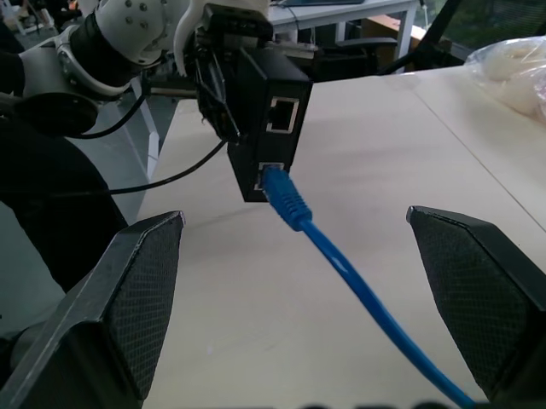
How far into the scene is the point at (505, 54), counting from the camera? 50.9 centimetres
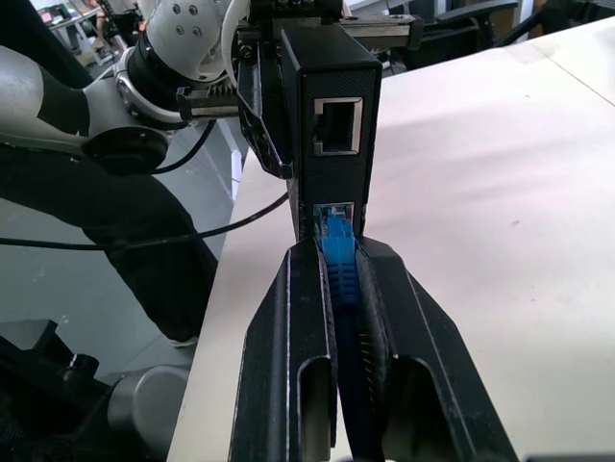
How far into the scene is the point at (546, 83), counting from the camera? 40.7 centimetres
